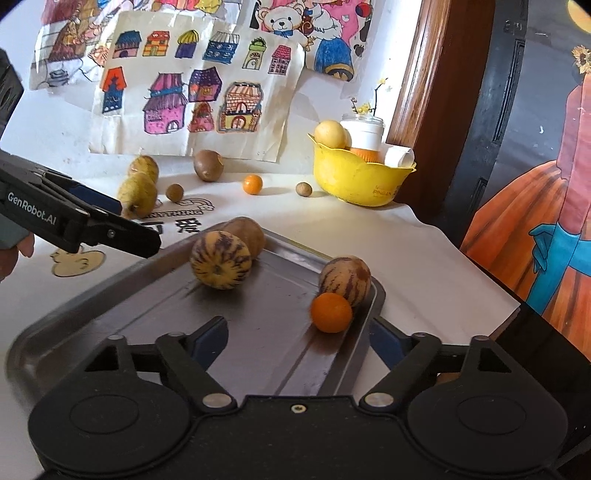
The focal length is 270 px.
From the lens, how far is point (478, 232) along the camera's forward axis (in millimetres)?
623

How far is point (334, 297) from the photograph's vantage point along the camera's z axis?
22.3 cm

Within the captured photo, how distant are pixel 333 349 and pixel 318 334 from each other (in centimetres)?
1.8

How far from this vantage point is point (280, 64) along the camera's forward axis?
431 millimetres

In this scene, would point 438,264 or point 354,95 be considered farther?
point 354,95

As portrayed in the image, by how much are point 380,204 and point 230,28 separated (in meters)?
0.425

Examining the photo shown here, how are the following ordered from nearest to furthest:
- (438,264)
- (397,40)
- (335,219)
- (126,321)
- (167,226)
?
(126,321)
(167,226)
(438,264)
(335,219)
(397,40)

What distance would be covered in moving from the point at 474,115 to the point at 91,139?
0.857 meters

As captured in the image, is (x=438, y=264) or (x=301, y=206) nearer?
(x=438, y=264)

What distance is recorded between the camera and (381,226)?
1.477 ft

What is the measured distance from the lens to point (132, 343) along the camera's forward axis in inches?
6.60

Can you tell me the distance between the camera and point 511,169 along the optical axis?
0.504 meters

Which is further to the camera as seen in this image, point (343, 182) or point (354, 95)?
point (354, 95)

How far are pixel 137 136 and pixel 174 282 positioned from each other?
322mm

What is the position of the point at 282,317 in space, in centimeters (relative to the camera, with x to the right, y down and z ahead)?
(-1.4, 5.2, 23.1)

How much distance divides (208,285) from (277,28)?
18.71 inches

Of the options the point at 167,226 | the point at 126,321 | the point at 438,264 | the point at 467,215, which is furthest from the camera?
the point at 467,215

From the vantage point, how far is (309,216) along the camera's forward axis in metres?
0.423

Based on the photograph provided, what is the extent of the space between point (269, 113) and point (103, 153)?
315 mm

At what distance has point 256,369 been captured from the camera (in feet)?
0.589

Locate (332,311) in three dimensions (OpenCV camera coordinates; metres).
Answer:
(0.027, 0.044, 0.214)

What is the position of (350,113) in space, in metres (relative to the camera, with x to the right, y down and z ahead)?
(0.118, -0.322, 0.560)

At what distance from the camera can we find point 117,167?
402 millimetres
